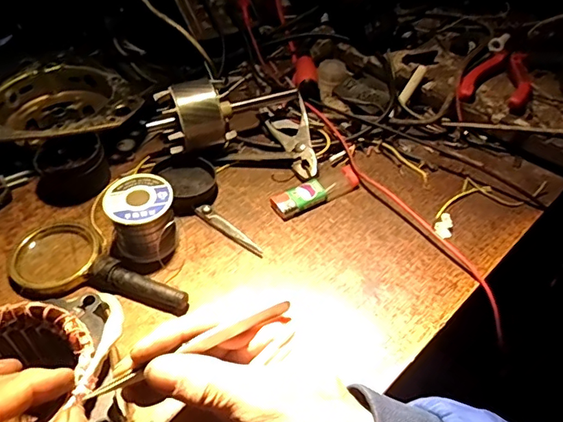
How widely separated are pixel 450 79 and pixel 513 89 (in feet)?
0.208

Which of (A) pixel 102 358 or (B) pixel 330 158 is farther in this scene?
(B) pixel 330 158

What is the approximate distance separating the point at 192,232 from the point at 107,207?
7.6 cm

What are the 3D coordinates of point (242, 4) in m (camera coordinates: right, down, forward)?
(-0.046, -0.243, 0.587)

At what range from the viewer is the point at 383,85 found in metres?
0.543

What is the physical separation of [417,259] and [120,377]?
9.89 inches

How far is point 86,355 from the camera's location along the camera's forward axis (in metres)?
0.276

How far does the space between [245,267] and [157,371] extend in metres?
0.158

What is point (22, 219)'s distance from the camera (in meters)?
0.433

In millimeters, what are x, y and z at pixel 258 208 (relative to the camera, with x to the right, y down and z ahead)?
(-20, -3, 444)

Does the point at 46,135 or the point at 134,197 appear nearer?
the point at 134,197

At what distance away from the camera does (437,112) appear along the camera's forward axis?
509 mm

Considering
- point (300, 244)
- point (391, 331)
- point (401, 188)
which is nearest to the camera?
point (391, 331)

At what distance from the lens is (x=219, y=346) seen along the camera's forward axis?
27.2cm

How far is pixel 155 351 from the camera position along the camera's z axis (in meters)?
0.255

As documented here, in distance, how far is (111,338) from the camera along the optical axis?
286mm

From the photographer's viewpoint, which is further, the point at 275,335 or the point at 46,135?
the point at 46,135

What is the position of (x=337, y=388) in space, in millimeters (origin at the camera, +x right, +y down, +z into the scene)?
(30, 95, 266)

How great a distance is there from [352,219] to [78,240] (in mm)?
233

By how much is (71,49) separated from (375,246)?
44.1 centimetres

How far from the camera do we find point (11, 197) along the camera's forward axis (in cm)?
44.7

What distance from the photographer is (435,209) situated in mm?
448

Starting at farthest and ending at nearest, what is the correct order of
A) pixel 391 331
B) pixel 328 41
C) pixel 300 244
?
pixel 328 41
pixel 300 244
pixel 391 331
